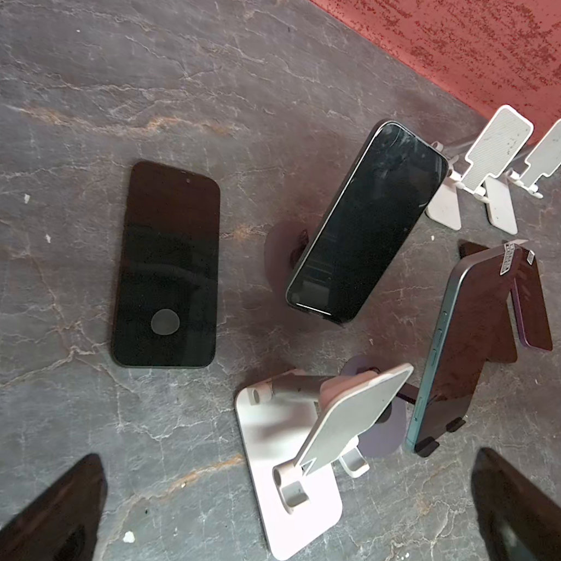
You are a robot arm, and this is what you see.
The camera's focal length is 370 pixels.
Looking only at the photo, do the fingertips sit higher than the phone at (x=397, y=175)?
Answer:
no
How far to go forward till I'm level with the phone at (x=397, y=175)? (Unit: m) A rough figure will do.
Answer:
0.20 meters
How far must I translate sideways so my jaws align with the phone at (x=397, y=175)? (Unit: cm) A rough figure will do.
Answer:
right by 8 centimeters
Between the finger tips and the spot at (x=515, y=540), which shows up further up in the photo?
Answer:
the finger tips
